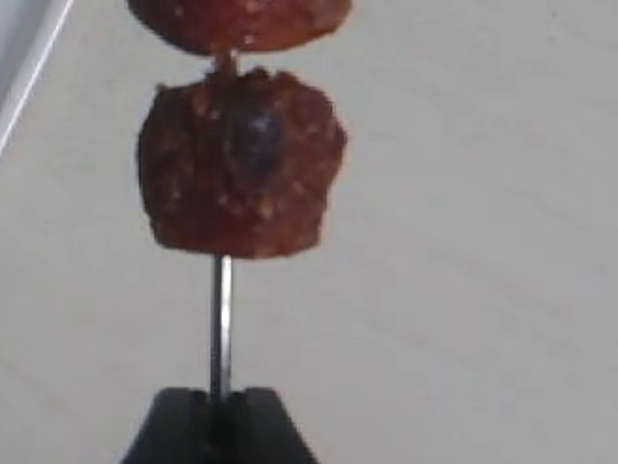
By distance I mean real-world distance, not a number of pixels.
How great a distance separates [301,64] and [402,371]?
0.356 ft

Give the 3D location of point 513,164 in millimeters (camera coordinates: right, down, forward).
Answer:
(66, -22, 308)

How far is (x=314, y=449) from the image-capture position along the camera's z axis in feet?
1.041

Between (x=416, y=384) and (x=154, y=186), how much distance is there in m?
0.222

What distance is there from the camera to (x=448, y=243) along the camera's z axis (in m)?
0.311

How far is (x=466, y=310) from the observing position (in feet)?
1.019

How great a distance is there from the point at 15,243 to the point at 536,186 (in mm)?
181

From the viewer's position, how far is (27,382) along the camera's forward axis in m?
0.329

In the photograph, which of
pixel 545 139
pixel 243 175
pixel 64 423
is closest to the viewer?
pixel 243 175

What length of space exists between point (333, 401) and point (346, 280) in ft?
0.133

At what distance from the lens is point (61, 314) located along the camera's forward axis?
1.073ft

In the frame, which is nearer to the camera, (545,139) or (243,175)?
(243,175)

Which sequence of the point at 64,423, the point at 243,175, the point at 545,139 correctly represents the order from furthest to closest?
1. the point at 64,423
2. the point at 545,139
3. the point at 243,175

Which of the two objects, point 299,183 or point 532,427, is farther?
point 532,427

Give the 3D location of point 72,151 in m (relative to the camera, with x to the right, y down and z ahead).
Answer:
(-0.085, -0.029, 0.326)

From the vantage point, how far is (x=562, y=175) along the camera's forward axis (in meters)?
0.307

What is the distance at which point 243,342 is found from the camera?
0.319 meters

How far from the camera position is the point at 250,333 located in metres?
0.319

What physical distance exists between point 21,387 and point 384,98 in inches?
6.48

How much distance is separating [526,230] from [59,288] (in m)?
0.162

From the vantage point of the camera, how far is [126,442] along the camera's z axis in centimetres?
32.5

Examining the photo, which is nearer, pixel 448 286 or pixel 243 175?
pixel 243 175

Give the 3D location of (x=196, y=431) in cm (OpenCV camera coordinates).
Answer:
(-1.2, 2.2, 10.2)
